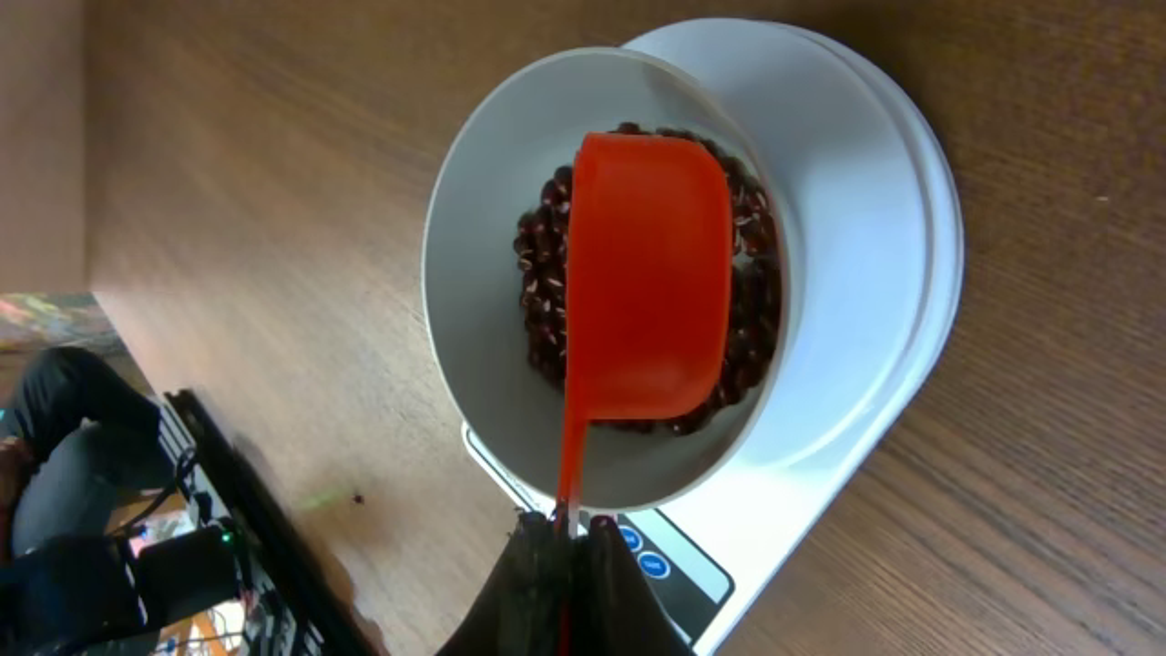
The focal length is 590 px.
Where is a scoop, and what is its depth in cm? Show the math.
Position in the image: (649, 237)
Edge pixels: (567, 329), (725, 336)
Size in pixels = sqrt((725 - 567)^2 + (336 - 329)^2) = 158 px
True size: about 2.8 cm
Depth = focal length * true size / size in pixels = 590 * 2.8 / 158 = 10.5 cm
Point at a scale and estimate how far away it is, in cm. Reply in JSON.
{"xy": [831, 121], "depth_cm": 15.3}
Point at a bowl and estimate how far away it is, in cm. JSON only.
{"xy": [585, 90], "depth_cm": 16.0}
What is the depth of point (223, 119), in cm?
47.8
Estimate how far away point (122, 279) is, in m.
0.700
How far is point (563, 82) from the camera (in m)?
0.158
